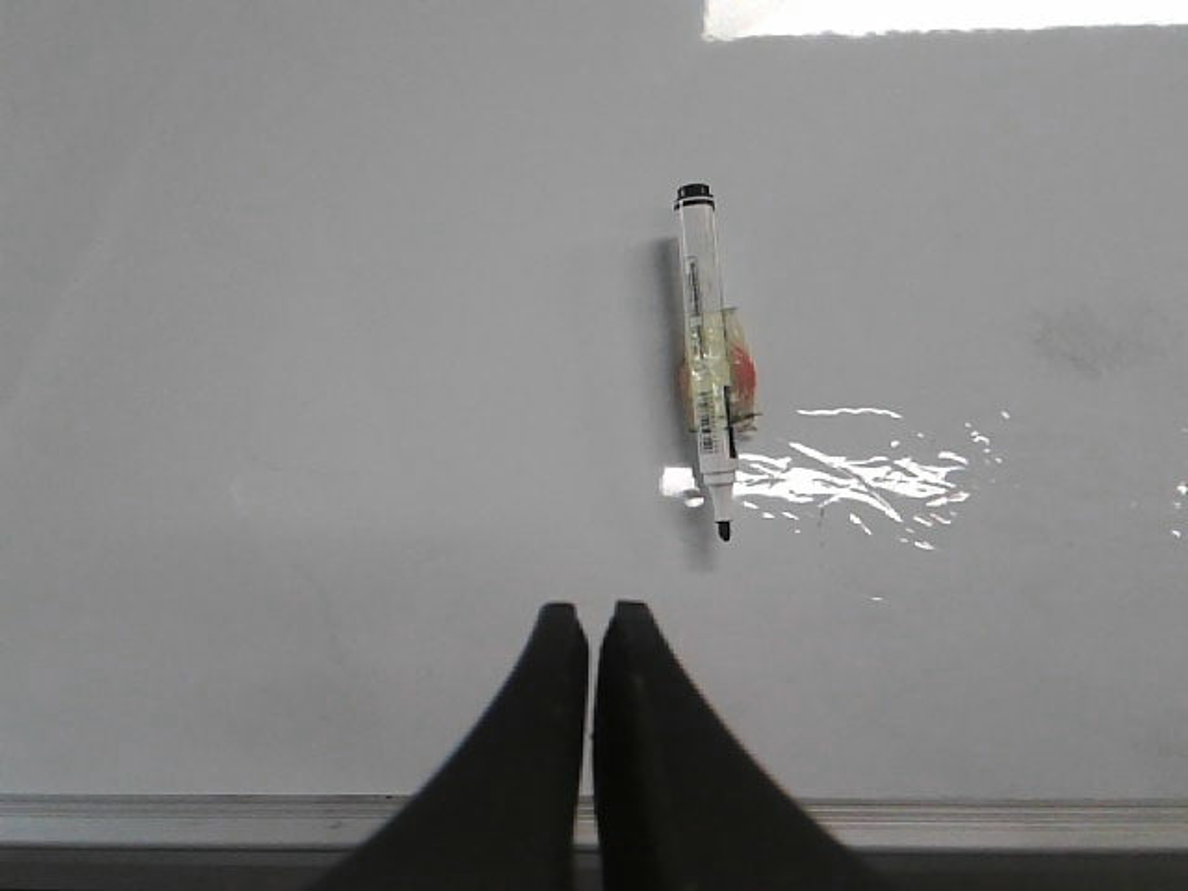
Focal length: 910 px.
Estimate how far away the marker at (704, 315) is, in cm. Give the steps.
Real size ~ 13.7 cm
Opposite edges: (695, 184), (720, 537)
Size in pixels = sqrt((720 - 695)**2 + (537 - 184)**2) = 354 px
Depth = focal length * real size / size in pixels = 910 * 13.7 / 354 = 35.2 cm
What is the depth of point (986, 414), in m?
0.369
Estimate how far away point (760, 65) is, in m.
0.389
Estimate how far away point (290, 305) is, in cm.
37.8
